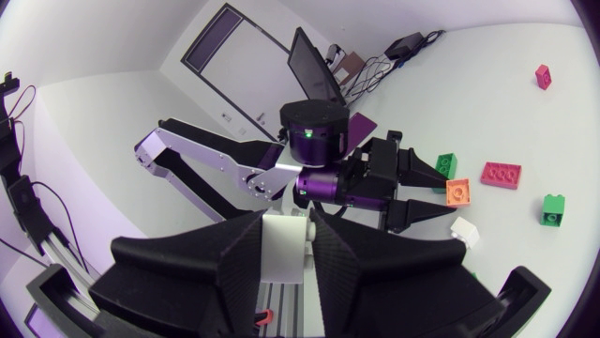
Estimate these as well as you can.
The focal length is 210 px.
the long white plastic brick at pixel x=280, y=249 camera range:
103 mm
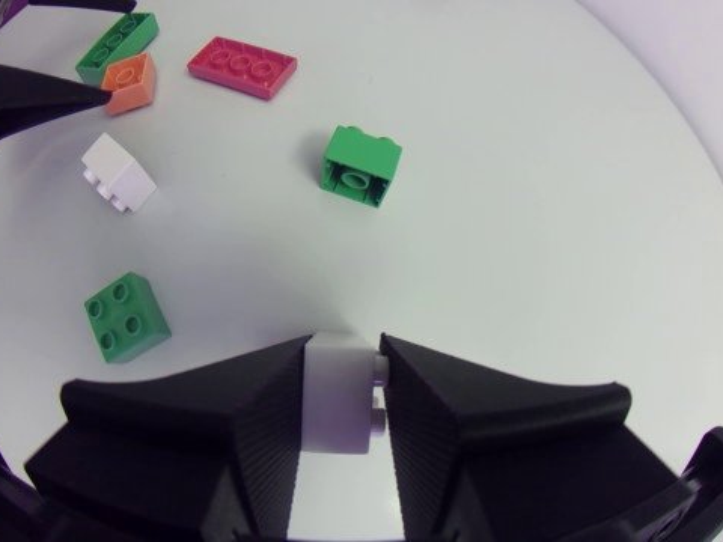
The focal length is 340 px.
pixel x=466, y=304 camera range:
168 mm
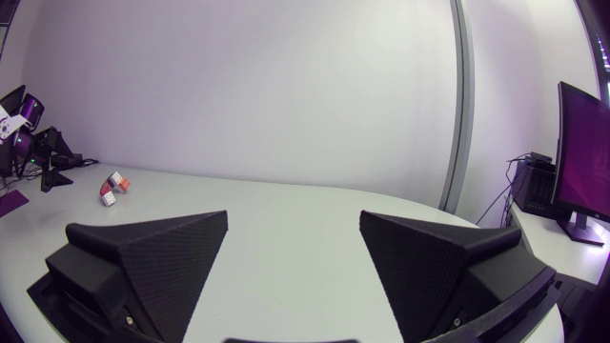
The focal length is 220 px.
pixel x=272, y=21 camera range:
685 mm
